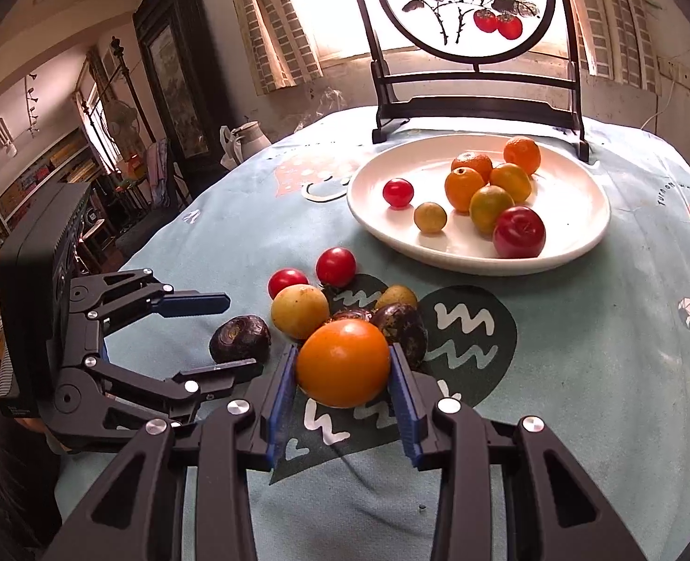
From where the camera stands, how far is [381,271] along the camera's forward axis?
221 mm

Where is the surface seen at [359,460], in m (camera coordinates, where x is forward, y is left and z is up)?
(0.128, -0.007, -0.093)

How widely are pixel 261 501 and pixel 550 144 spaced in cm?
52.3

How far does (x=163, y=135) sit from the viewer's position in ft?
4.95

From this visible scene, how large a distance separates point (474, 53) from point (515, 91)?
0.65 m

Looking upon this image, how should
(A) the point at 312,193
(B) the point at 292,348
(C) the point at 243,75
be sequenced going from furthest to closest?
(C) the point at 243,75 > (A) the point at 312,193 > (B) the point at 292,348

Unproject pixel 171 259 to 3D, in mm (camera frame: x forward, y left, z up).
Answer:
(331, 229, 27)

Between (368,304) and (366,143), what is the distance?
352 millimetres

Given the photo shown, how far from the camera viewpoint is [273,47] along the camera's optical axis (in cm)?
86.8

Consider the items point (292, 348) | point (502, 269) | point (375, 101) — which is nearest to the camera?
point (292, 348)

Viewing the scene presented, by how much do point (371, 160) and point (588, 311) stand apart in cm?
26.3

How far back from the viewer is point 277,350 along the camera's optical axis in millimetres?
193

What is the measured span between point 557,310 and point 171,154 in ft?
6.91

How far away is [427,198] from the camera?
0.27 meters

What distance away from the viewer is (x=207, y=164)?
4.758 feet

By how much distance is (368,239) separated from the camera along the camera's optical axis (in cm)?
25.2

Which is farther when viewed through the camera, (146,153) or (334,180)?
(146,153)

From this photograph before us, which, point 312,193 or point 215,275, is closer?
point 215,275

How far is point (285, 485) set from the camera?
123 millimetres

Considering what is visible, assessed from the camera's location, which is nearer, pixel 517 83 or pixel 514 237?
pixel 514 237

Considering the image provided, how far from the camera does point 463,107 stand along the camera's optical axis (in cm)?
39.1

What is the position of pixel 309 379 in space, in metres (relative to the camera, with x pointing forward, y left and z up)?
(0.107, 0.014, -0.038)

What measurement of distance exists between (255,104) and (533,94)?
4.353 ft
